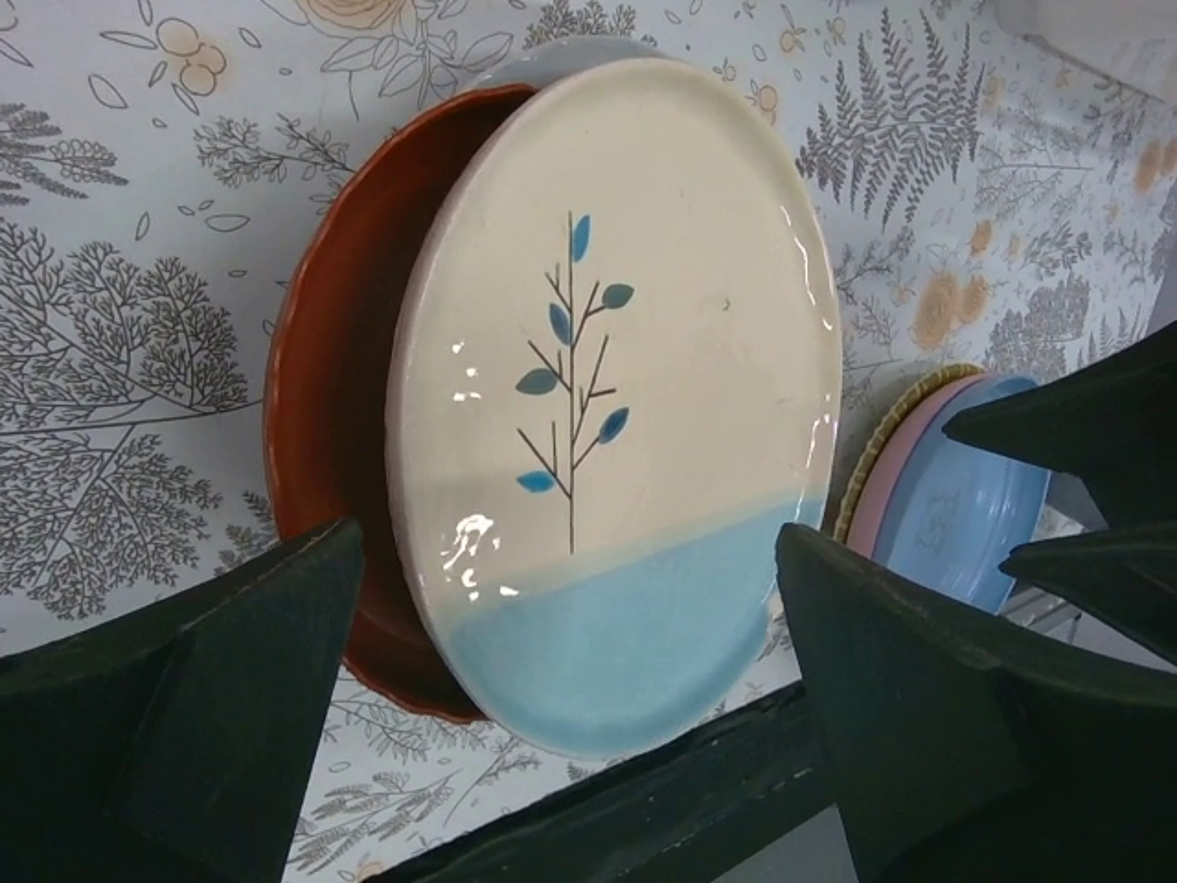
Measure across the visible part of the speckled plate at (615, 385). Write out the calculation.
Actual size: about 19.4 cm
Edges: (614, 63), (614, 753)
Apparent size = 753 - 63 = 690 px
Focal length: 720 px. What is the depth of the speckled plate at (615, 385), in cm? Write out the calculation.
Depth = focal length * actual size / apparent size = 720 * 19.4 / 690 = 20.2 cm
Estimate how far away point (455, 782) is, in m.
0.313
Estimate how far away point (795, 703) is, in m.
0.471
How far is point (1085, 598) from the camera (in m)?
0.258
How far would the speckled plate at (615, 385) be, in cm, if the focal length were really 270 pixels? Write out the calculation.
Depth = focal length * actual size / apparent size = 270 * 19.4 / 690 = 7.6 cm
